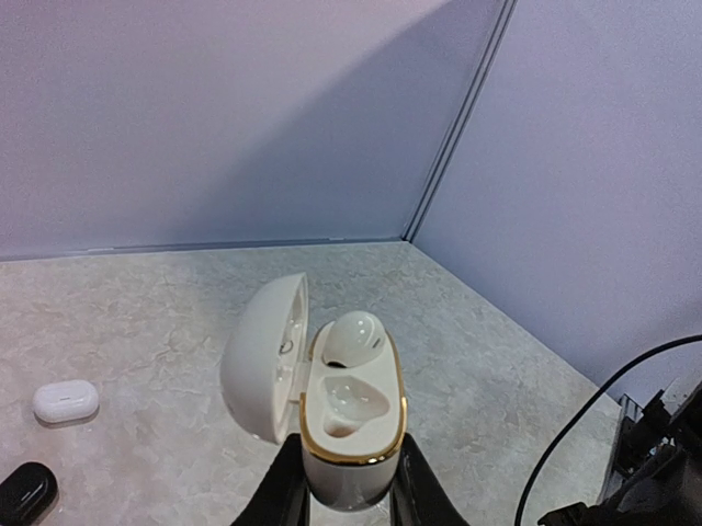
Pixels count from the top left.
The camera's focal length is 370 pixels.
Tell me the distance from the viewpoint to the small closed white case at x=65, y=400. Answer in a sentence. The estimated depth of the small closed white case at x=65, y=400 from the camera is 253 millimetres.
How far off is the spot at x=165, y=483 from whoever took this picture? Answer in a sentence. The estimated depth of the spot at x=165, y=483 from the camera is 254 millimetres.
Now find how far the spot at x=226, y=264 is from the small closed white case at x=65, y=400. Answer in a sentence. distance from the small closed white case at x=65, y=400 to the spot at x=226, y=264 is roughly 366 millimetres
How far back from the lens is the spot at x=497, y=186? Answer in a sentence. The spot at x=497, y=186 sits 891 millimetres from the camera.
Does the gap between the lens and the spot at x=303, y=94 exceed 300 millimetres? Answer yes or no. Yes.
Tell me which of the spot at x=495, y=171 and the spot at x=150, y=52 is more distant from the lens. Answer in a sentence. Of the spot at x=495, y=171 and the spot at x=150, y=52, the more remote from the camera is the spot at x=495, y=171.
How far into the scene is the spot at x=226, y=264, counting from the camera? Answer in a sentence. The depth of the spot at x=226, y=264 is 596 millimetres.
